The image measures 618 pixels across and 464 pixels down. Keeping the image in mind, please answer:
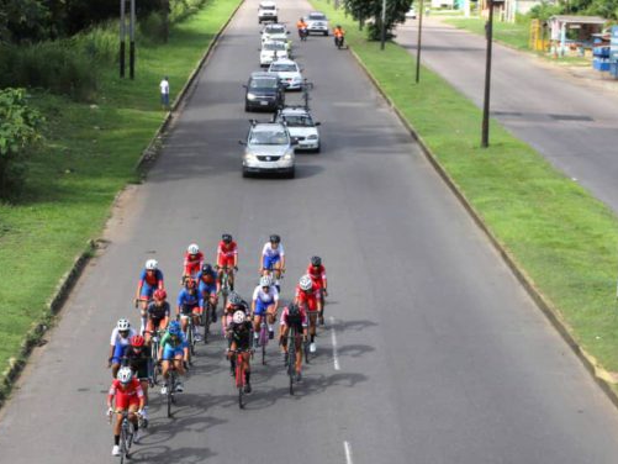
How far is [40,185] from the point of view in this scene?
35400 mm

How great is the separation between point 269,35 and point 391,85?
18375 millimetres

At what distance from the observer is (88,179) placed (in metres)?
37.1

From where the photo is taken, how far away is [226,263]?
22956 millimetres

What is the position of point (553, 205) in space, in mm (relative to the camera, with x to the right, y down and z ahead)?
(6593, -716, 34472)

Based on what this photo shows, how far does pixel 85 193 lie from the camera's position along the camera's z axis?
3506 cm

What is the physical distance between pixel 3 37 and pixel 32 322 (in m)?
25.1

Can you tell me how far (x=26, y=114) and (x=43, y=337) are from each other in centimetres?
1339

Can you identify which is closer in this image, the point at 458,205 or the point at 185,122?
the point at 458,205

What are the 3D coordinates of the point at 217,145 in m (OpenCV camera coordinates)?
(-3.29, -3.13, 45.69)

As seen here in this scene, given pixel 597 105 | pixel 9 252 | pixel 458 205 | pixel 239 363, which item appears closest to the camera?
pixel 239 363

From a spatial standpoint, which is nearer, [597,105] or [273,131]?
[273,131]

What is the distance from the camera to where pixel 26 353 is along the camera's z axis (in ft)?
68.3

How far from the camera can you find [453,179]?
37795mm

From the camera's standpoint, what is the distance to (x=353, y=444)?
16.9 metres

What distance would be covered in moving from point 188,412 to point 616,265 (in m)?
12.4

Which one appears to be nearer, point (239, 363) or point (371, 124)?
point (239, 363)

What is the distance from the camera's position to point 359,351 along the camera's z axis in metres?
21.5

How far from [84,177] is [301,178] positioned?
6.65 meters

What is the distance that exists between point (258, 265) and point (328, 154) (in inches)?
678

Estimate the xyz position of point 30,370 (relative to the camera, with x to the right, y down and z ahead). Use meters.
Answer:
(-4.44, 2.21, 20.14)

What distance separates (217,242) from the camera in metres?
29.2

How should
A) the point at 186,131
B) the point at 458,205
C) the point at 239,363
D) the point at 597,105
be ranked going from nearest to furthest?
1. the point at 239,363
2. the point at 458,205
3. the point at 186,131
4. the point at 597,105
